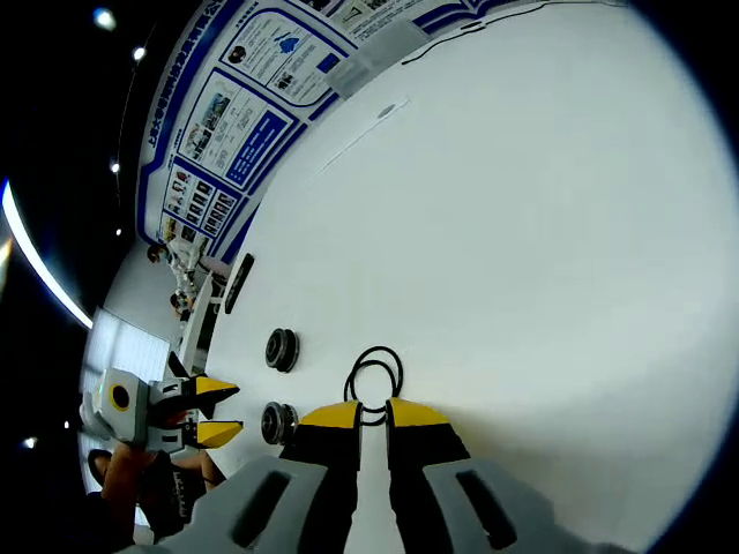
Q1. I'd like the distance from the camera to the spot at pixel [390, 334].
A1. The camera is 15.4 cm from the spot at pixel [390, 334].

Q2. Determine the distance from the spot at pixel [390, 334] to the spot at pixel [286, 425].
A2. I'd say 12.5 cm.

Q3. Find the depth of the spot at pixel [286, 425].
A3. 17.6 cm.

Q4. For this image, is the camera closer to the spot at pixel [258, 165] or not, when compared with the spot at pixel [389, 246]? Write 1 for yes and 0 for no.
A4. 0

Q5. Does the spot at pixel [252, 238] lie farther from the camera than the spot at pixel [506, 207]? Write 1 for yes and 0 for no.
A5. 1

